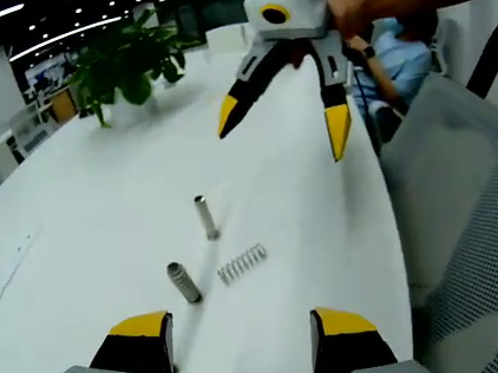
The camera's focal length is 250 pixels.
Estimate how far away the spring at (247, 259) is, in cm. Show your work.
True size ≈ 5.7 cm
Endpoints: (220, 278), (265, 248)
Size in pixels = sqrt((265 - 220)^2 + (278 - 248)^2) = 54 px
Depth = focal length * true size / size in pixels = 250 * 5.7 / 54 = 26.4 cm
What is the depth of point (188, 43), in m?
0.550
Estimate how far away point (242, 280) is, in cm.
24.2
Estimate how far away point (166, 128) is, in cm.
56.8
